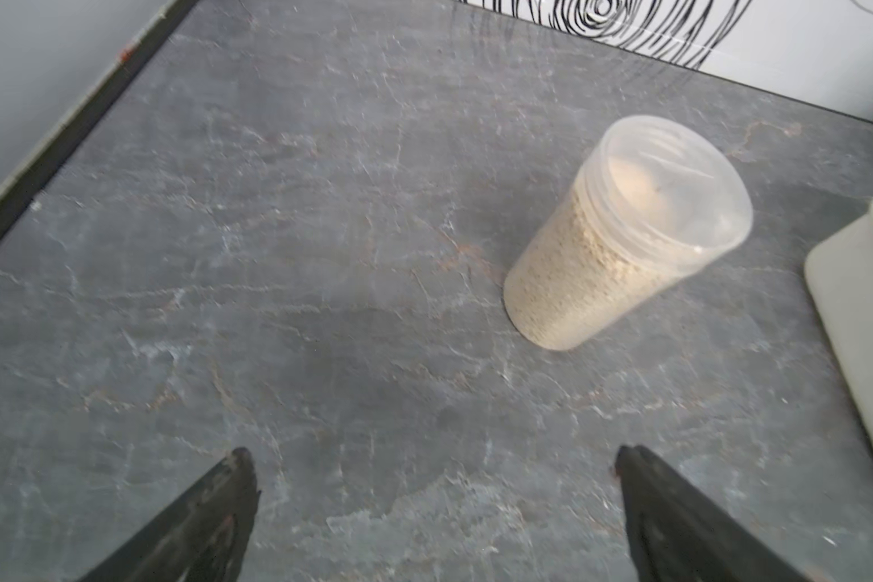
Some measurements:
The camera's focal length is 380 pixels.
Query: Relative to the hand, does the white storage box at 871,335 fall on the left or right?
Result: right
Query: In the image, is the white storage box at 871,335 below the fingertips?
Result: no
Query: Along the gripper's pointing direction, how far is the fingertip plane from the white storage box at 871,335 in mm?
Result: 136 mm
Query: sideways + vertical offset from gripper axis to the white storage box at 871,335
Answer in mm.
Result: right by 284 mm; down by 72 mm
